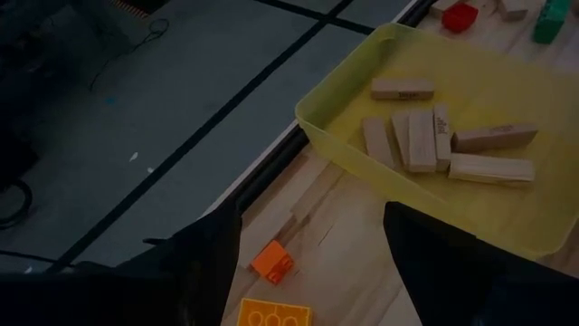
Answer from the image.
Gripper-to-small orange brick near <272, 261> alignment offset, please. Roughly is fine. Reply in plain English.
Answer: Correction is 3 cm left and 12 cm down.
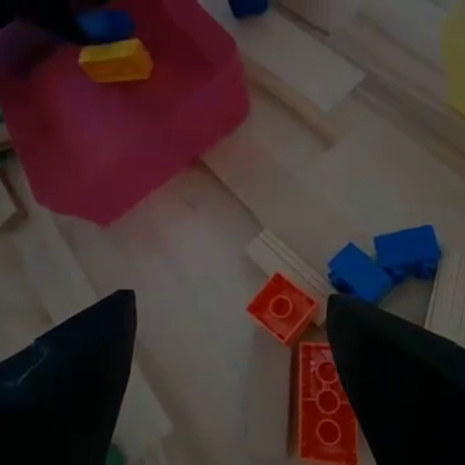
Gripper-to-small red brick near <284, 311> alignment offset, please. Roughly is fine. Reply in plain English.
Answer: Correction is 4 cm right and 7 cm down.
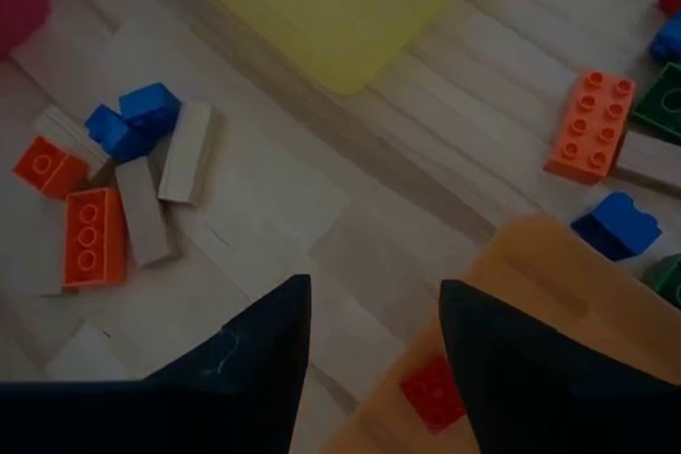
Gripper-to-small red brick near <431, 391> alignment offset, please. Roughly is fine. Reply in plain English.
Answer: Correction is 4 cm right and 12 cm down.
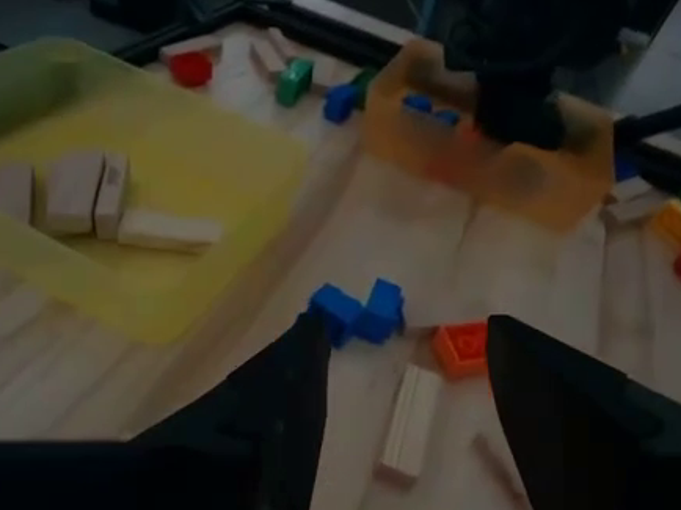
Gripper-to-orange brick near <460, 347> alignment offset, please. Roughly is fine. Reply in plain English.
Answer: Correction is 5 cm right and 13 cm down.
